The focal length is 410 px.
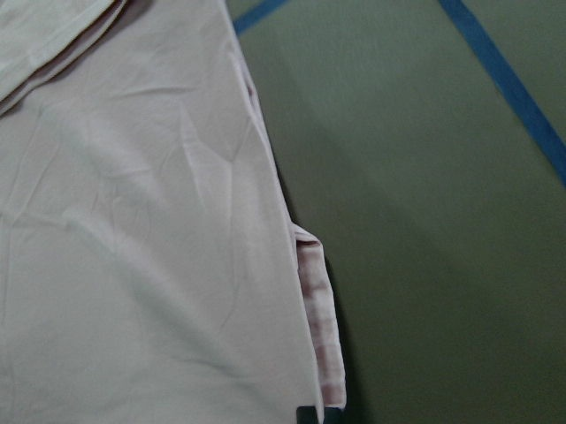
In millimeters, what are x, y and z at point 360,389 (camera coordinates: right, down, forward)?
(37, 87, 197)

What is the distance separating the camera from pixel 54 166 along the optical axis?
0.864 feet

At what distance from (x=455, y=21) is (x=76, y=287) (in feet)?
0.848

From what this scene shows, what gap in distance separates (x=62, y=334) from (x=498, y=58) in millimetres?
285

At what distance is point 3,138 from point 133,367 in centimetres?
18.1

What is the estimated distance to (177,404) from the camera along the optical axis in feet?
0.727

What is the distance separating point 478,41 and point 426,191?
0.256 feet

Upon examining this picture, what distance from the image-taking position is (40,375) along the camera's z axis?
250 mm

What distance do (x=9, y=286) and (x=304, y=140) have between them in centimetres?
21.3

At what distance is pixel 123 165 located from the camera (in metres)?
0.247

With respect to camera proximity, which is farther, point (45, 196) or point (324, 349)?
point (45, 196)

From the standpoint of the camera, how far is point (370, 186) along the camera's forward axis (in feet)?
0.681

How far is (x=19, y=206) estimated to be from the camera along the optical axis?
26.8 centimetres

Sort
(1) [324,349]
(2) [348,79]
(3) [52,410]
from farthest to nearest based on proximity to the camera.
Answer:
(3) [52,410]
(2) [348,79]
(1) [324,349]

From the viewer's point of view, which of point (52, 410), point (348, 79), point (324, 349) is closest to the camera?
point (324, 349)

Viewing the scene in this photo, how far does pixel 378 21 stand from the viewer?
216 mm

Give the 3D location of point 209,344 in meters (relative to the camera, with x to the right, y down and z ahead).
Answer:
(-0.040, 0.071, 0.216)

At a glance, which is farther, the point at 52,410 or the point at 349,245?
the point at 52,410

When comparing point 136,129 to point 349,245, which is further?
point 136,129

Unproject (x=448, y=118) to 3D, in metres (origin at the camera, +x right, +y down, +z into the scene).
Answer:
(0.081, -0.045, 0.201)

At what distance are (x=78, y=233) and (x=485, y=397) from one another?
238mm

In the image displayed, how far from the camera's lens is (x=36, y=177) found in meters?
0.267

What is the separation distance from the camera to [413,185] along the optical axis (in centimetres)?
20.2
